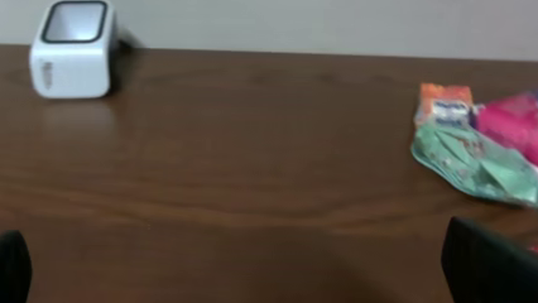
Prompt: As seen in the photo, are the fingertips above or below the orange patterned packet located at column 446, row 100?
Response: Below.

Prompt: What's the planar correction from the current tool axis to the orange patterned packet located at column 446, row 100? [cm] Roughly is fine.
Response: Right: 23 centimetres, then down: 10 centimetres.

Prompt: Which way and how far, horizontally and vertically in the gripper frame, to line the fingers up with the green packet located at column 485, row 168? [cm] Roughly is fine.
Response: Right: 20 centimetres, then down: 10 centimetres.

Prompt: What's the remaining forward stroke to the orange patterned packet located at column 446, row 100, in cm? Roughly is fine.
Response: 33 centimetres.

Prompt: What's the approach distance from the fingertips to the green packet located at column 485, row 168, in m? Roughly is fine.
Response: 0.21 metres.

